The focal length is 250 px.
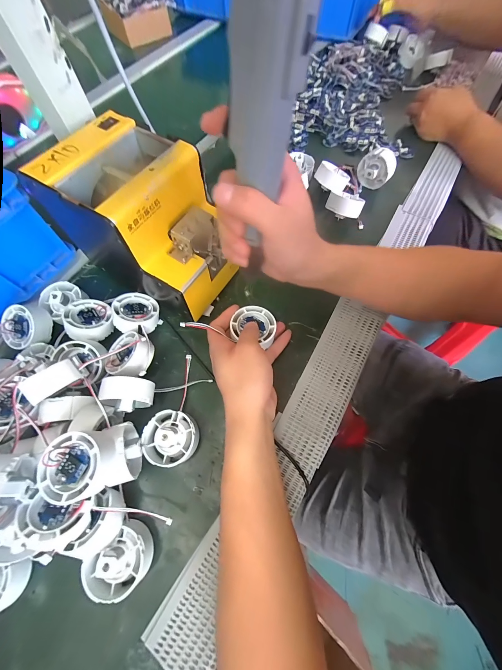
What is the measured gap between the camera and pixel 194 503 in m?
0.256

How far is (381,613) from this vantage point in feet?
2.651

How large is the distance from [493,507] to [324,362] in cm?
26.5

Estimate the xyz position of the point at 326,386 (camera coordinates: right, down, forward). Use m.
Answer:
(0.090, 0.061, 0.300)

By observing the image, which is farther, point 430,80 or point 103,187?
point 430,80

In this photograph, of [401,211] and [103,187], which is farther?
[401,211]

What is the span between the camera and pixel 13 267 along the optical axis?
33.2cm

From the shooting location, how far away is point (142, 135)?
281 mm

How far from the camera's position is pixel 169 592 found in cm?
23.3

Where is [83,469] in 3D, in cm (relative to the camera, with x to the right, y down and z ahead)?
(-13.9, 11.1, 20.9)

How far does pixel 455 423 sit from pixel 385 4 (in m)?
0.879

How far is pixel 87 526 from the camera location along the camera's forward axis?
0.734 ft

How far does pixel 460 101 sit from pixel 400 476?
64.0cm

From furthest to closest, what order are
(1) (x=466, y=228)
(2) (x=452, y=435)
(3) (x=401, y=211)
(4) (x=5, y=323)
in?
(1) (x=466, y=228), (3) (x=401, y=211), (2) (x=452, y=435), (4) (x=5, y=323)

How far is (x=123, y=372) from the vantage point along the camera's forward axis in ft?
0.903

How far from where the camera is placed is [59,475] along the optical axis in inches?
8.31

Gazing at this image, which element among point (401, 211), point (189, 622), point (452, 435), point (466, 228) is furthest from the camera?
point (466, 228)

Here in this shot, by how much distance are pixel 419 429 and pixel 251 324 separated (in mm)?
327

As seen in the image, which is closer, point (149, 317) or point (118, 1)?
point (149, 317)

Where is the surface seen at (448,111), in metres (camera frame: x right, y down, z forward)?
(0.352, -0.398, 0.451)

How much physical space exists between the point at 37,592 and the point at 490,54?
1.232 meters

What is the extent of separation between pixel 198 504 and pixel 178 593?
0.229ft

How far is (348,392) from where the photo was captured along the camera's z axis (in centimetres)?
29.7
